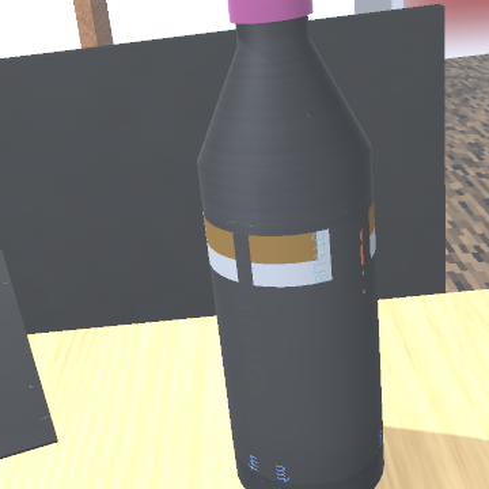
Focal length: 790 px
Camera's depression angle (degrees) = 23
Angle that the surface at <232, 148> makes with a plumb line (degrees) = 26
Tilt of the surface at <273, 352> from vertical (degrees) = 0
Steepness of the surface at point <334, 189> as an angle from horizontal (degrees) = 90
